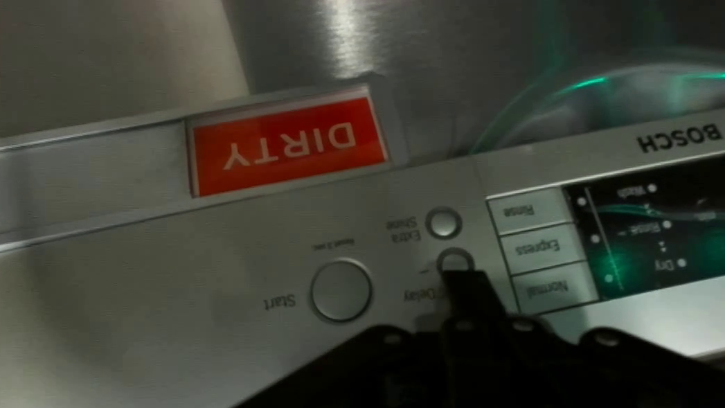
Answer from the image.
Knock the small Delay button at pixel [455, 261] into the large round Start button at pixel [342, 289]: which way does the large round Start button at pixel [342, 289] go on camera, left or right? left
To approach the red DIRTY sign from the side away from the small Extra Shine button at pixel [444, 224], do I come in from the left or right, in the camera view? left
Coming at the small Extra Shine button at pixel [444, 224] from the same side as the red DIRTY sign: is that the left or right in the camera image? left
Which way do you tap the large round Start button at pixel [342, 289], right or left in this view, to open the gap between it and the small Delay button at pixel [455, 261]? left
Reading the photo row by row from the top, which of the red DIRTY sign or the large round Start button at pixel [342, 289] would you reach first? the red DIRTY sign
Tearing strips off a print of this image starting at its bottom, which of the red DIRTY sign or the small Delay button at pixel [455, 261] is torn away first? the small Delay button
